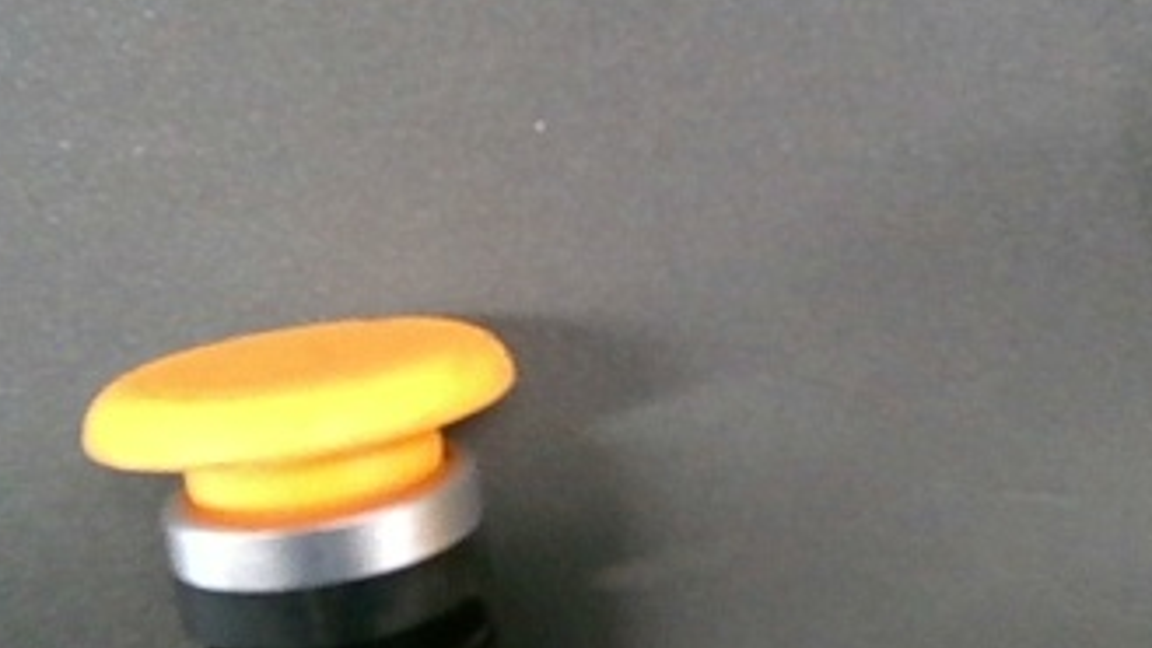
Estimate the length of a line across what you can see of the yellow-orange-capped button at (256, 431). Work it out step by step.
Physical size ≈ 3.9 cm
Opposite edges: (99, 458), (507, 390)
Size in pixels = √((507 - 99)² + (458 - 390)²) = 414 px
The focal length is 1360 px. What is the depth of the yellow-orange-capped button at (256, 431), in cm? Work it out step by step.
Depth = focal length × physical size / size in pixels = 1360 × 3.9 / 414 = 12.8 cm
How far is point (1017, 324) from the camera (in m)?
0.138
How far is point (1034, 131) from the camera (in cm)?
13.5
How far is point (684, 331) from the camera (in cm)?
14.1
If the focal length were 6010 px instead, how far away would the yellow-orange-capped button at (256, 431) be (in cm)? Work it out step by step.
Depth = focal length × physical size / size in pixels = 6010 × 3.9 / 414 = 56.6 cm
